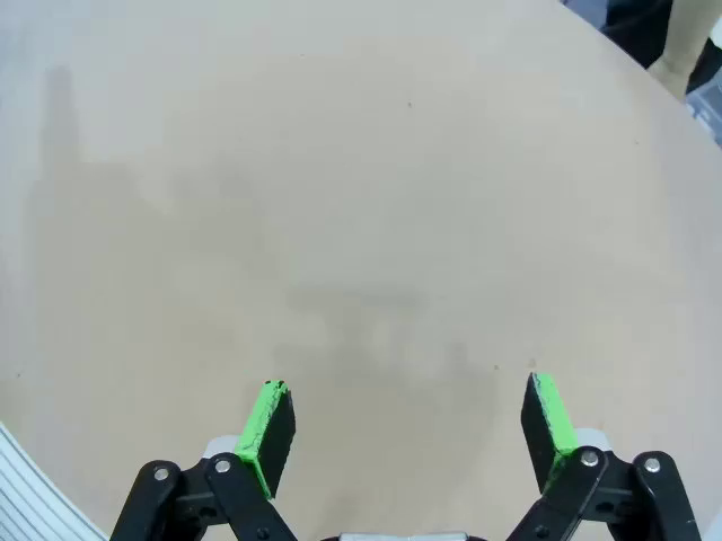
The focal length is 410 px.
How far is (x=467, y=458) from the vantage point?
0.234 meters

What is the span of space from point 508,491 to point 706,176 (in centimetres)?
33.2

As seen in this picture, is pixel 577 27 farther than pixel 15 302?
Yes

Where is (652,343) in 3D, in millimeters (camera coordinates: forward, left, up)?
(253, -214, -49)

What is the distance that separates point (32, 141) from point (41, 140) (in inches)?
0.47

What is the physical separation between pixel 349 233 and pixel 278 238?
1.74 inches

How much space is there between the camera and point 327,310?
0.799 feet

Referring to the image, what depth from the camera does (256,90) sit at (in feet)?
0.867

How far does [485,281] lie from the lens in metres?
0.253

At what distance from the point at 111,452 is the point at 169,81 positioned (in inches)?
10.61

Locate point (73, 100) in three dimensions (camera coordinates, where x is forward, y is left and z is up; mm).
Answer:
(255, 243, 147)

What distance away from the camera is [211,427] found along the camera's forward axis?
0.743ft

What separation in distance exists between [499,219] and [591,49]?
212 millimetres

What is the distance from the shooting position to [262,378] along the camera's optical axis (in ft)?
0.769

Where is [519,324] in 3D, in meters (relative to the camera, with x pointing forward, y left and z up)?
(0.250, -0.098, -0.029)

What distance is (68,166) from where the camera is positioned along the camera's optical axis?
24.6 cm

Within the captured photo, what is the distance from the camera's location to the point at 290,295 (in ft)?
0.798

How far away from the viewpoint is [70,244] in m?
0.238

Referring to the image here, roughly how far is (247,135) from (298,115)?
0.037 meters
